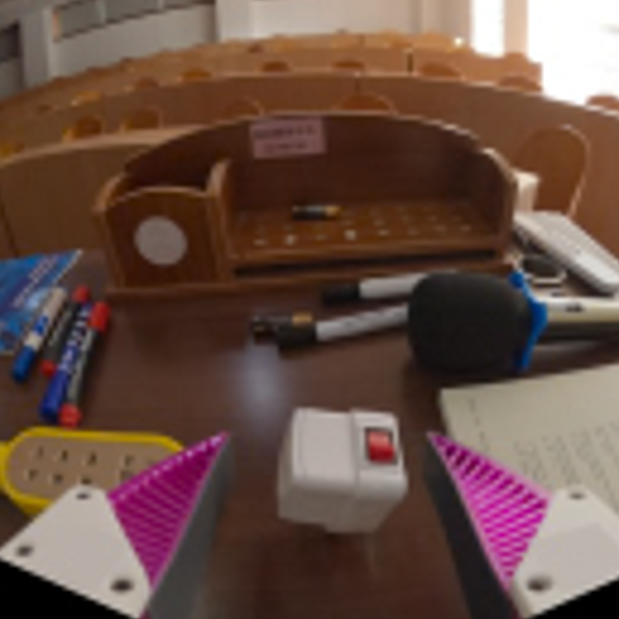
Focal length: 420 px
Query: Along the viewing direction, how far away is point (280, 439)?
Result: Point (280, 439) appears at a camera distance of 262 millimeters.
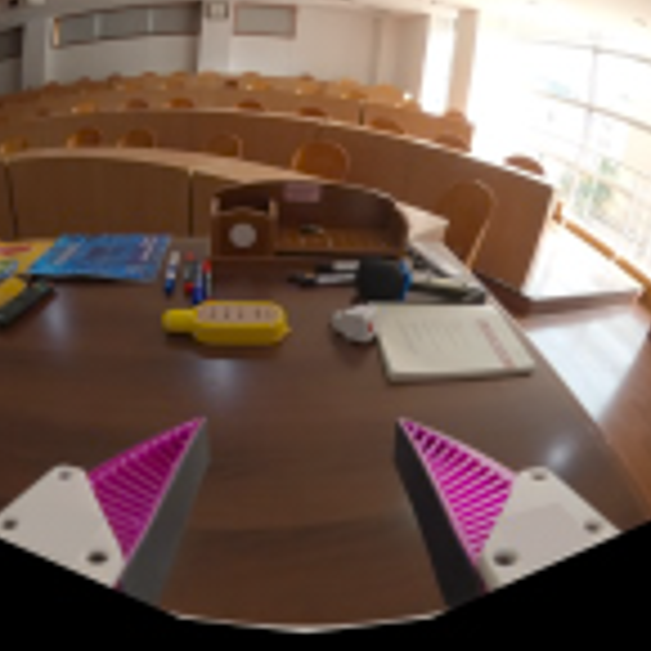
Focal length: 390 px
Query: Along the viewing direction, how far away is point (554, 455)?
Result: Point (554, 455) appears at a camera distance of 439 millimeters.
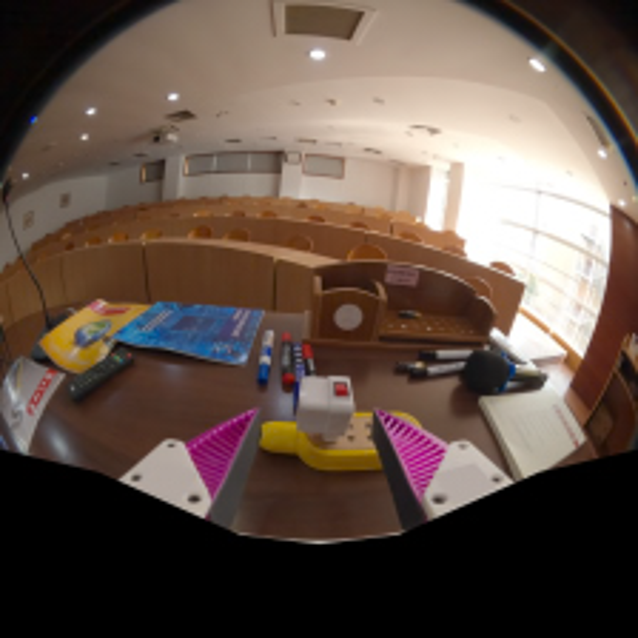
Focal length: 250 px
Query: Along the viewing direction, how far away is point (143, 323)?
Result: Point (143, 323) appears at a camera distance of 423 millimeters.
